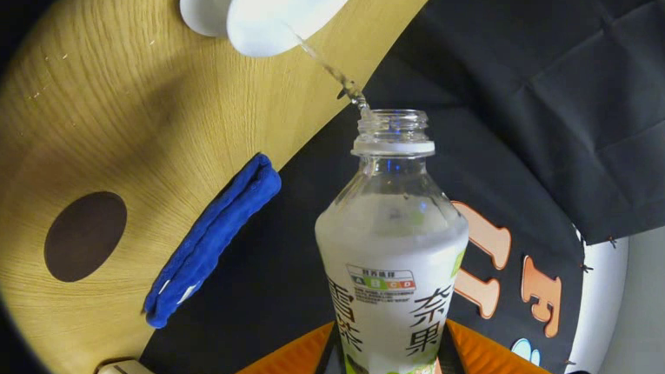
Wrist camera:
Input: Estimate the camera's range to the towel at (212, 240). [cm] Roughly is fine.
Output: 43 centimeters
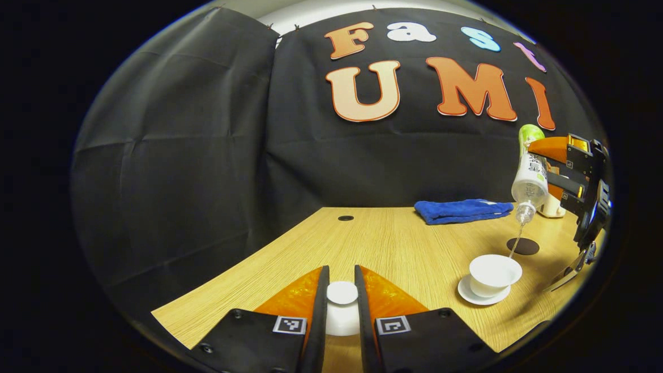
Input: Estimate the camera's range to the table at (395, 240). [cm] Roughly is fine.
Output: 44 centimeters
